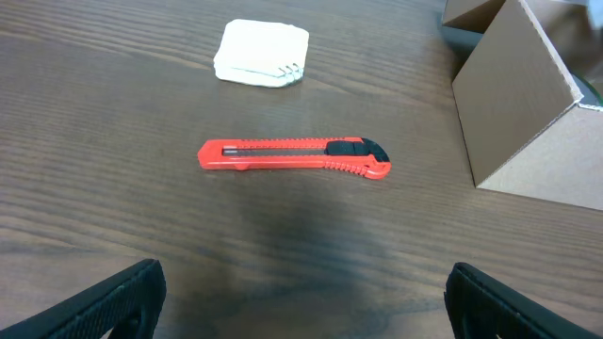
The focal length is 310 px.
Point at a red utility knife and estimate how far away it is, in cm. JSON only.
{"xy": [352, 154], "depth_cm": 24.1}
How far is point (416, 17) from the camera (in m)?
0.400
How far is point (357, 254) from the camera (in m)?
0.207
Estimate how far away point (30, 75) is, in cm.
25.3
